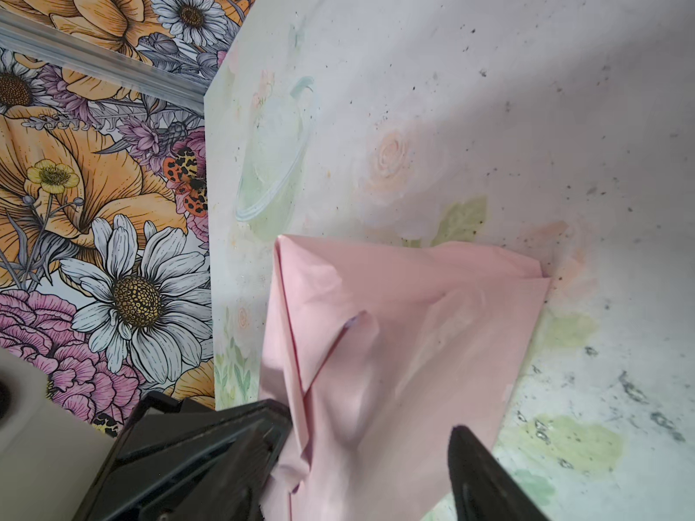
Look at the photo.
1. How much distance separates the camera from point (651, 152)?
14 centimetres
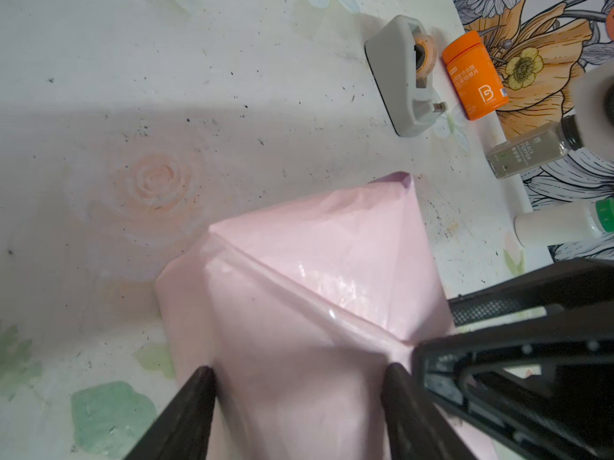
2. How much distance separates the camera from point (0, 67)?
16 centimetres
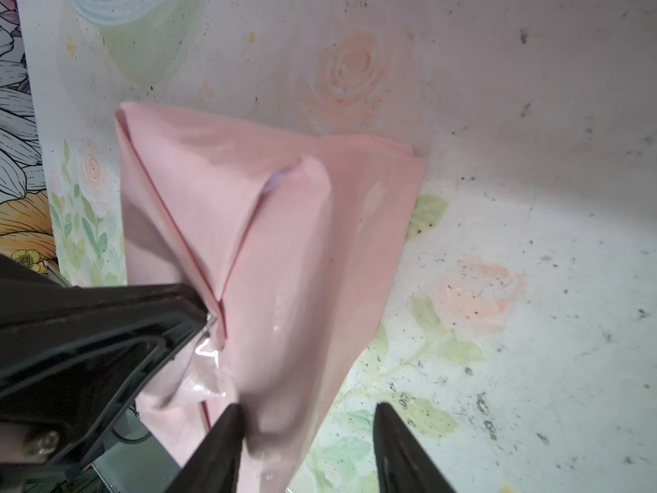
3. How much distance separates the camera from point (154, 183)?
8 centimetres
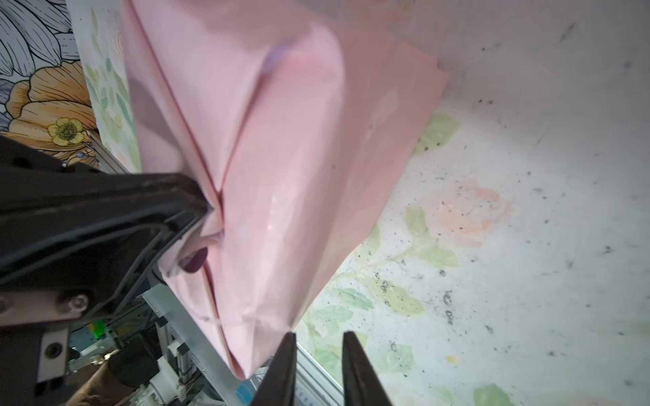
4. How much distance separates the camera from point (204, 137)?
7 centimetres
